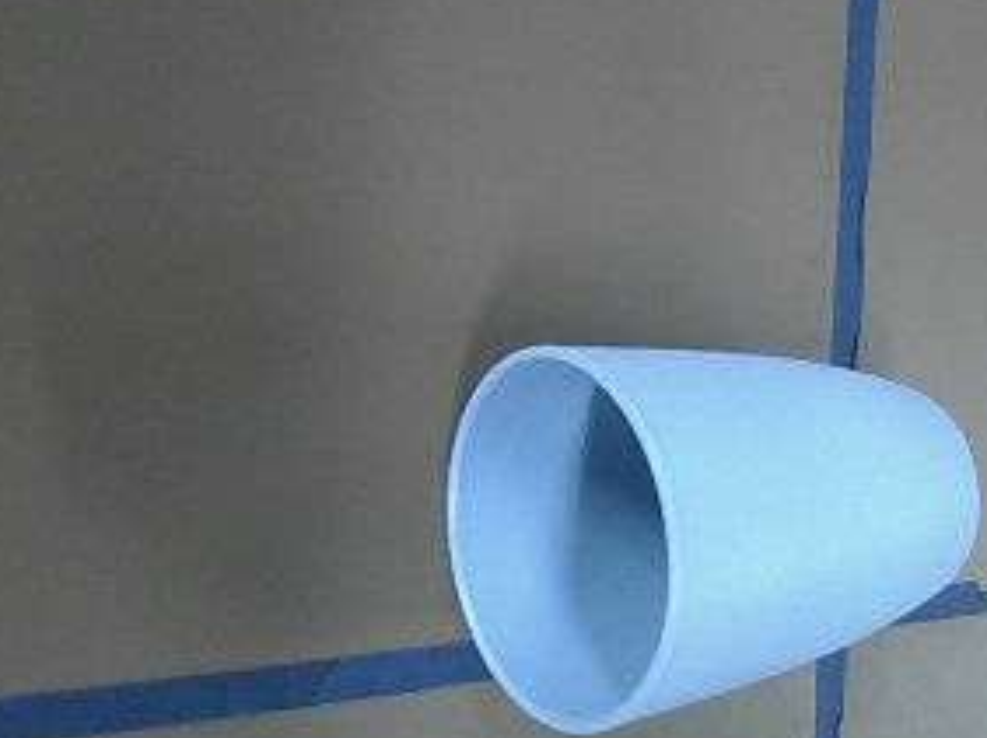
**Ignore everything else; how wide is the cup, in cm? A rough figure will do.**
6

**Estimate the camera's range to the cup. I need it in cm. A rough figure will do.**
27

